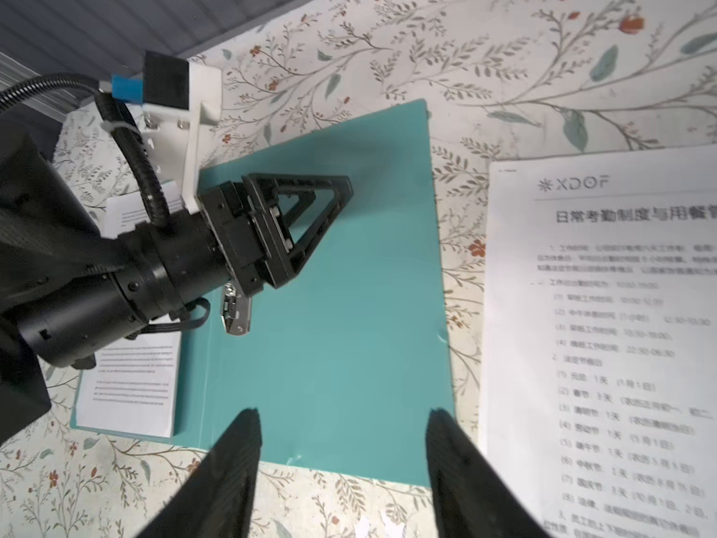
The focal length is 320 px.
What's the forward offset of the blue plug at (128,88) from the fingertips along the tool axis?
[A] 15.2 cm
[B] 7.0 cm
[A]
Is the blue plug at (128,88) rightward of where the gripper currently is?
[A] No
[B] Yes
[A]
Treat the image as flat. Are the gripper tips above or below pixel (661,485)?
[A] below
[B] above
[B]
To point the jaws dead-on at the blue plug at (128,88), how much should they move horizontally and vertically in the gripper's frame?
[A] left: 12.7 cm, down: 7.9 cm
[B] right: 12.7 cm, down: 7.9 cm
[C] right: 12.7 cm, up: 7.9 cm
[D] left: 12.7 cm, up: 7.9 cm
[D]
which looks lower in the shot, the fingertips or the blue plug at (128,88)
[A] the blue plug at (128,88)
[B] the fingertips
[B]
